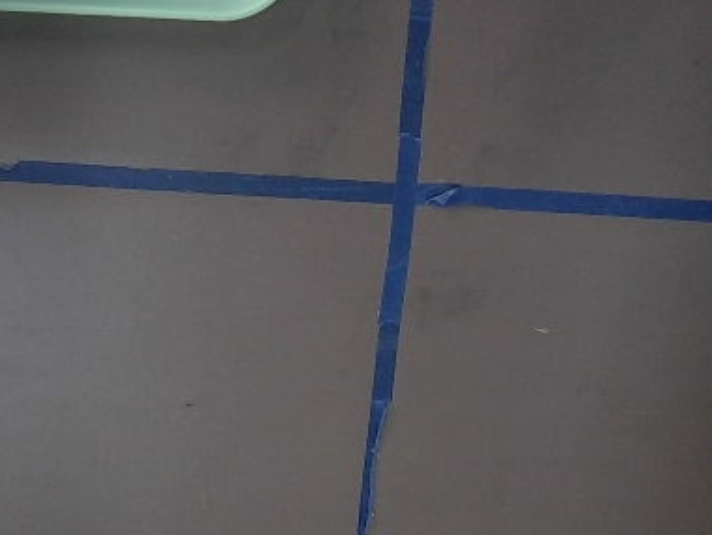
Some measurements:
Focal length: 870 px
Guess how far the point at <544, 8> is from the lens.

Somewhere near 38.1 centimeters.

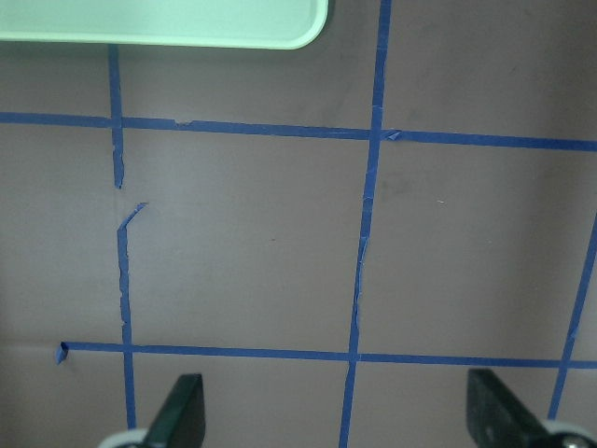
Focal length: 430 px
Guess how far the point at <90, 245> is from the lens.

Somewhere near 43.5 centimeters.

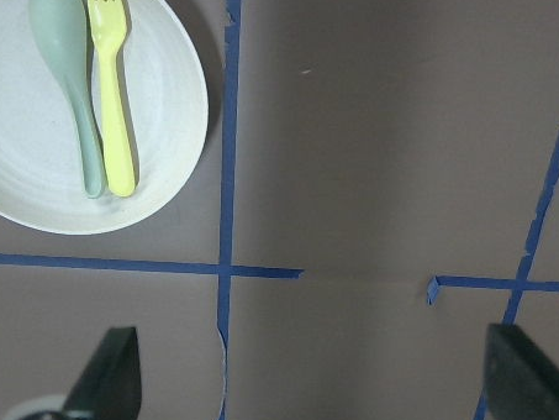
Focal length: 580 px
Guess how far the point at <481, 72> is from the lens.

Somewhere near 39.5 centimeters.

